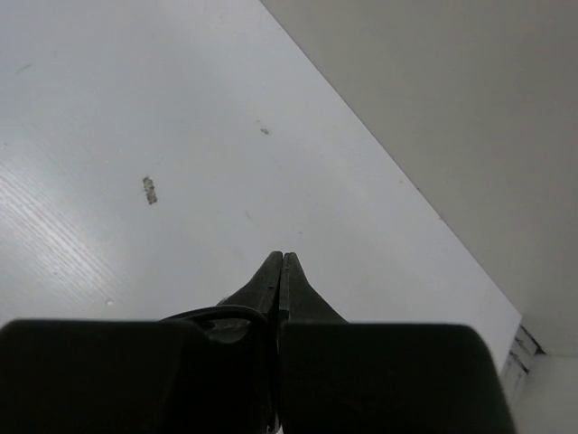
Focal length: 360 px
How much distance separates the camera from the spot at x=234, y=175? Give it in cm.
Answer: 43.4
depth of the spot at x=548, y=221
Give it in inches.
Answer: 17.9
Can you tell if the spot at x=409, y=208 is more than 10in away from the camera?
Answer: Yes.
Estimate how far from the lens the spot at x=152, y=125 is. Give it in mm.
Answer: 404
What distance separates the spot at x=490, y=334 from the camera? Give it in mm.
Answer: 564
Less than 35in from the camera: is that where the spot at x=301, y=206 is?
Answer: Yes.
